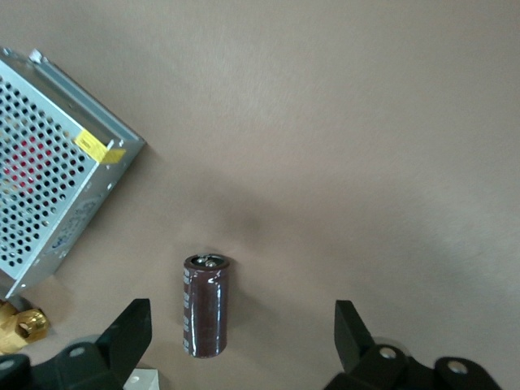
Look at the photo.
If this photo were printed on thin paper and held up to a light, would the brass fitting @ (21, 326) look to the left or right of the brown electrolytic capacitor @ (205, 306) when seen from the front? Left.
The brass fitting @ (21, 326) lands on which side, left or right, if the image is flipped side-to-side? Right.
